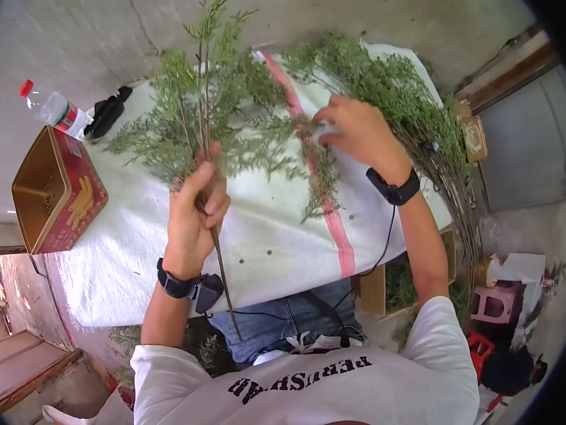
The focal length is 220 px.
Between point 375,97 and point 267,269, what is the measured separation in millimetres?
387

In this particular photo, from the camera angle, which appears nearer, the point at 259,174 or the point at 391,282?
the point at 259,174

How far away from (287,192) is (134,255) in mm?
303

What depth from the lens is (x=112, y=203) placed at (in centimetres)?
32.2

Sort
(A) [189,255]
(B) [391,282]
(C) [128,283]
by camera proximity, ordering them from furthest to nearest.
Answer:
(B) [391,282] > (C) [128,283] > (A) [189,255]

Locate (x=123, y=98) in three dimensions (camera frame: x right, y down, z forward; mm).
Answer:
(-333, -245, 323)

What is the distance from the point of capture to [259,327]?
52.0 cm

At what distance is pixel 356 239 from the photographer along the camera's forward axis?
14.95 inches

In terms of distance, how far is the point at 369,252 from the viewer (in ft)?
1.264

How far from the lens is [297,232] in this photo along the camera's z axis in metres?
0.349

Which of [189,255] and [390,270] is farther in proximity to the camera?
[390,270]

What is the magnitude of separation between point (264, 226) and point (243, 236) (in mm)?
38

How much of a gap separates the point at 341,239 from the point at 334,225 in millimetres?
28

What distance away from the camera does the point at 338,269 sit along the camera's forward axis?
37.8 centimetres

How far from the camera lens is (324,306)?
0.534m

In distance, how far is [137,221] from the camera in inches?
12.94

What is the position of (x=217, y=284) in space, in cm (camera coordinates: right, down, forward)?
(-8.6, 9.8, 27.3)

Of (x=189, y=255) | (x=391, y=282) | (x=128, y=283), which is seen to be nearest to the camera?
(x=189, y=255)

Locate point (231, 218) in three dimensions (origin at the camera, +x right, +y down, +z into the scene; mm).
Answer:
(-83, 10, 345)

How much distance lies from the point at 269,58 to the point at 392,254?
46.9cm

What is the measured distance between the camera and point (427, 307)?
0.257m

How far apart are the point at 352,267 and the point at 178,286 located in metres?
0.295
